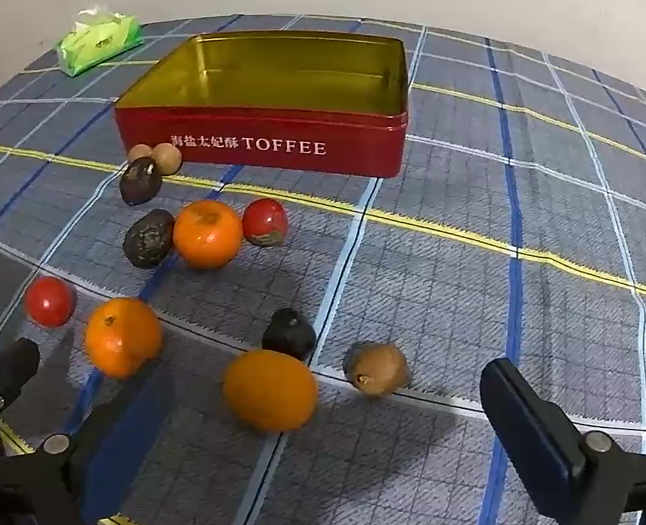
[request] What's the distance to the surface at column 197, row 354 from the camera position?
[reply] 7 in
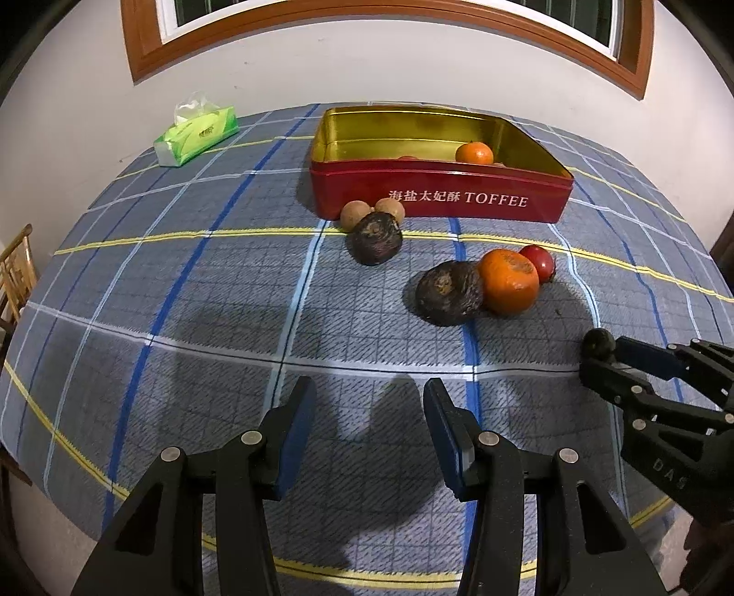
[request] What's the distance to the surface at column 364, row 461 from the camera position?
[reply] 5 in
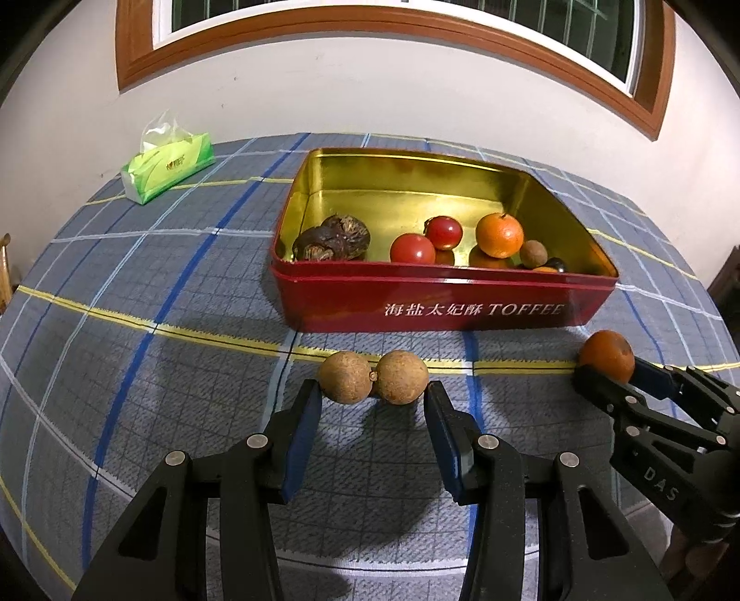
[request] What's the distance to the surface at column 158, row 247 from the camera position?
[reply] 8 in
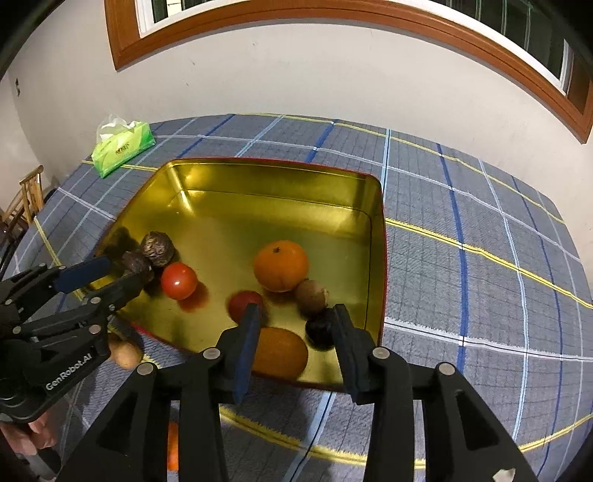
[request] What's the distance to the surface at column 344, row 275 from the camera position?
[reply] 7 in
